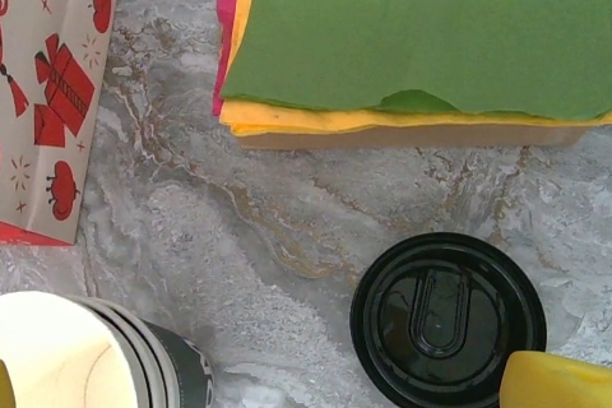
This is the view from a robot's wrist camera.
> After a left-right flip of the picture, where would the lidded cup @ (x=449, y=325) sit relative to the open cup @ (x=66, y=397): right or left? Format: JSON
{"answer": "left"}
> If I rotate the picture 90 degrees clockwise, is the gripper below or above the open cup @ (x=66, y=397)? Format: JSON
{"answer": "below"}
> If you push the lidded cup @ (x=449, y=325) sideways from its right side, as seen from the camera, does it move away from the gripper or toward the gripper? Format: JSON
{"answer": "toward the gripper"}
